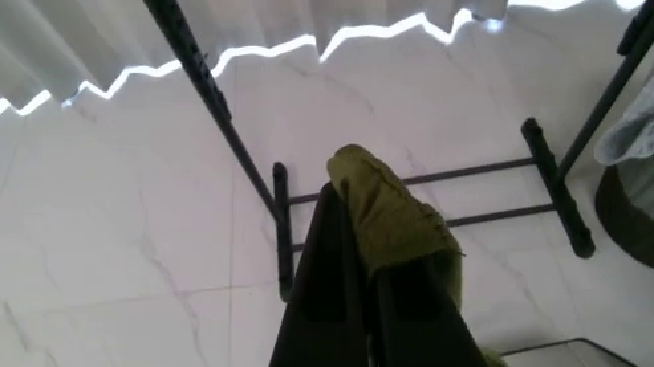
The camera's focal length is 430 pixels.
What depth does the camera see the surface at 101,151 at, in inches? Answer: About 54.9 inches.
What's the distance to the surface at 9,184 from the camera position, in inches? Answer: About 53.8 inches.
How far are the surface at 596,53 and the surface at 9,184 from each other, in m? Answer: About 1.896 metres.
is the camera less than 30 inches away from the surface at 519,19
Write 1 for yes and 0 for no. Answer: 0
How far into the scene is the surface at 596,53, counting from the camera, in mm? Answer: About 1345 millimetres.
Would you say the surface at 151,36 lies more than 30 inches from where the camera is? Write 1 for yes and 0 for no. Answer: 1
